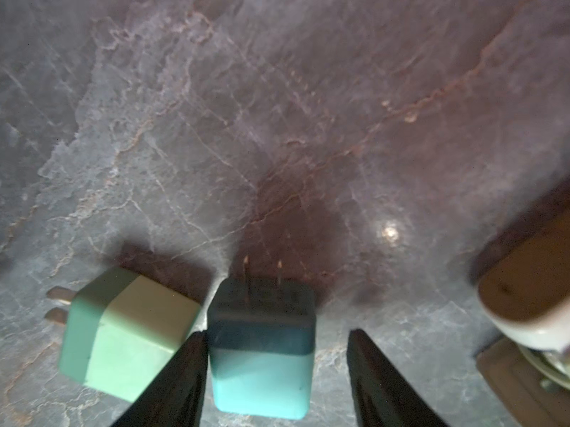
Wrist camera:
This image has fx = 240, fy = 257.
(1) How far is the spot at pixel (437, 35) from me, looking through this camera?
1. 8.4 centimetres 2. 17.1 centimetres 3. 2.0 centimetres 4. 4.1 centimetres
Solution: 1
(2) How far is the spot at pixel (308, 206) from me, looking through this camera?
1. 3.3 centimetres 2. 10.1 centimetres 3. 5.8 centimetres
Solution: 2
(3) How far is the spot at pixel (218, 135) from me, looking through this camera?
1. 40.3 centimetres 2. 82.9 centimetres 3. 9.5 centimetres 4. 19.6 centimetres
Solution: 3
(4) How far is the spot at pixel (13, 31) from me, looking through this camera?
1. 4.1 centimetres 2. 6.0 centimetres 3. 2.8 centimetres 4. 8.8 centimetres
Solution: 4
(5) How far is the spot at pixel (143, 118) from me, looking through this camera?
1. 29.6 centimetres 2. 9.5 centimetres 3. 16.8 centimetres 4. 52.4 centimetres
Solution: 2
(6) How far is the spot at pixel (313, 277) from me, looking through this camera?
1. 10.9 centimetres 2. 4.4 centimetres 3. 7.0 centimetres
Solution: 1
